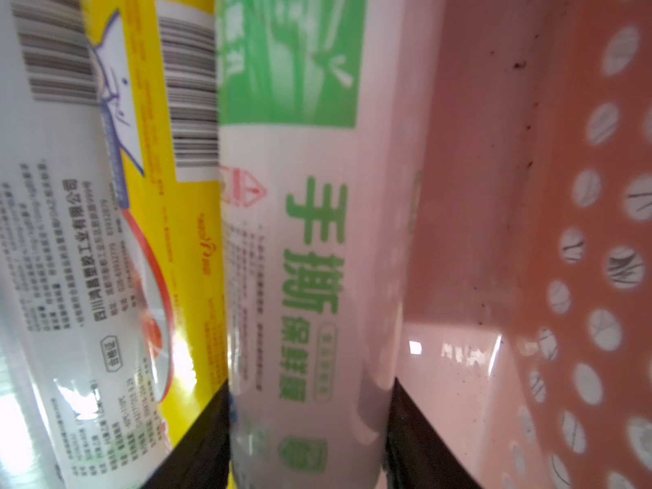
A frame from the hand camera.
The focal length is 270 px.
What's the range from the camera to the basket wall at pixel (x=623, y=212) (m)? 0.066 meters
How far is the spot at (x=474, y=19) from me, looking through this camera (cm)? 8.7 centimeters
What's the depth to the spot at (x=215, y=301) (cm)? 8.5 centimeters
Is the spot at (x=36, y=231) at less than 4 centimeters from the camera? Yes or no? No
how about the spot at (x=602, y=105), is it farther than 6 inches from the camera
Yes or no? No
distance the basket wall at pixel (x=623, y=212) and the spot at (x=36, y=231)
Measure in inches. 6.0 inches
